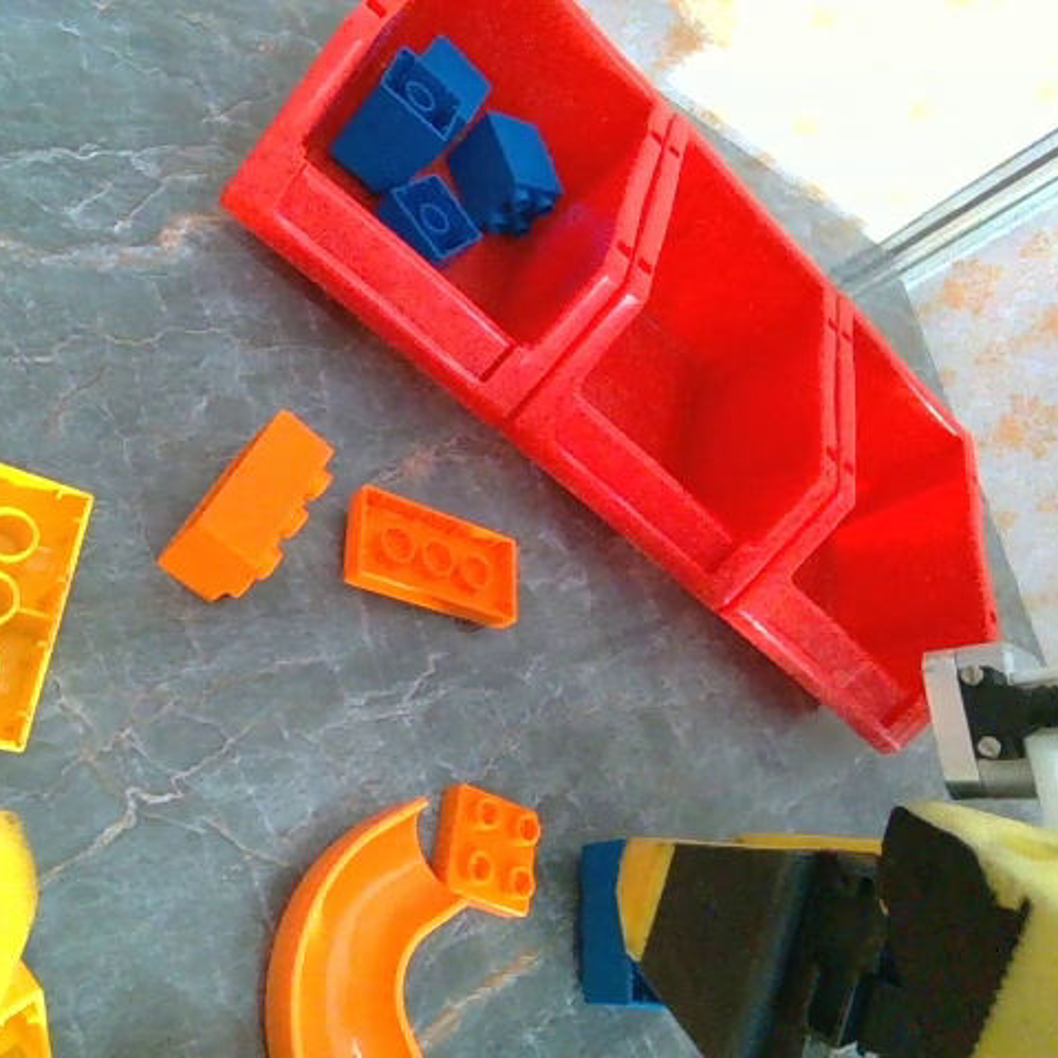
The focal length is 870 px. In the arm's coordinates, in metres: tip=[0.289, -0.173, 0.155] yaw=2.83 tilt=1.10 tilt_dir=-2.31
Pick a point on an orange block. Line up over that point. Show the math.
Orange block: pixel (413, 552)
Going straight down, the gripper lands at: (54, 929)
Gap right in the picture ≈ 0.086 m
Gap up in the picture ≈ 0.116 m
Picture right, in the arm's axes = (cos(yaw), sin(yaw)) = (cos(2.83), sin(2.83)) = (-0.952, 0.307)
Picture up, in the arm's axes = (-sin(yaw), cos(yaw)) = (-0.307, -0.952)
Move = gap right * picture right + gap up * picture up = 0.086 * (-0.952, 0.307) + 0.116 * (-0.307, -0.952) = (-0.117, -0.084) m
Goal = tip + move = (0.289, -0.173) + (-0.117, -0.084) = (0.172, -0.257) m
Distance to move = sqrt((-0.117)^2 + (-0.084)^2) = 0.144 m
Already lined up (within 0.02 m)? 0.144 >= 0.02, so no
